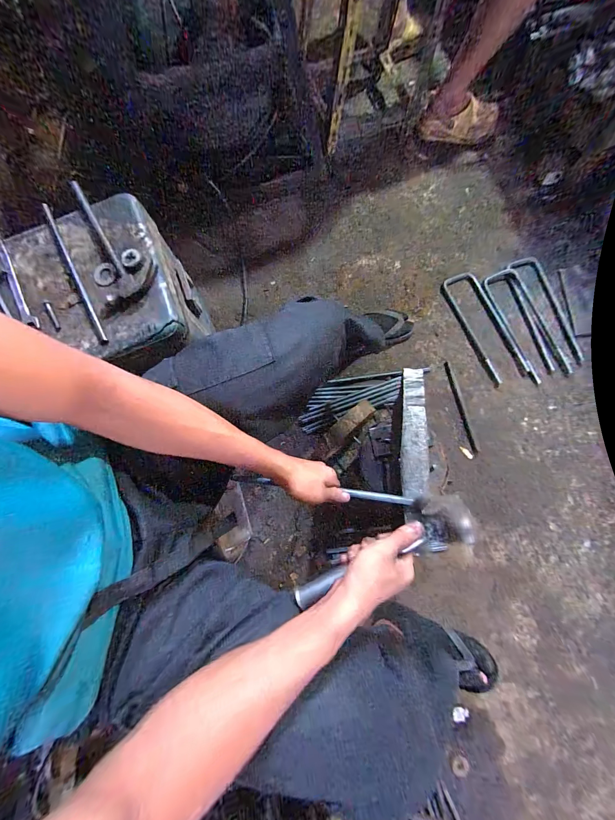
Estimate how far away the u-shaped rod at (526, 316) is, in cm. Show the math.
Opposite edges: (495, 274), (553, 373)
Physical size ≈ 35.1 cm
Size in pixels = √((553 - 495)² + (373 - 274)²) = 115 px
Focal length ≈ 300 px
Distance from the camera = focal length × physical size / size in pixels = 300 × 35.1 / 115 = 91.6 cm
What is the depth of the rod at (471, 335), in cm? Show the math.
Opposite edges: (460, 273), (524, 377)
Physical size ≈ 36.9 cm
Size in pixels = √((524 - 460)² + (377 - 273)²) = 122 px
Distance from the camera = focal length × physical size / size in pixels = 300 × 36.9 / 122 = 90.7 cm
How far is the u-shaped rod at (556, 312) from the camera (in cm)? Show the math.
Opposite edges: (513, 261), (583, 359)
Physical size ≈ 36.9 cm
Size in pixels = √((583 - 513)² + (359 - 261)²) = 120 px
Distance from the camera = focal length × physical size / size in pixels = 300 × 36.9 / 120 = 92.2 cm
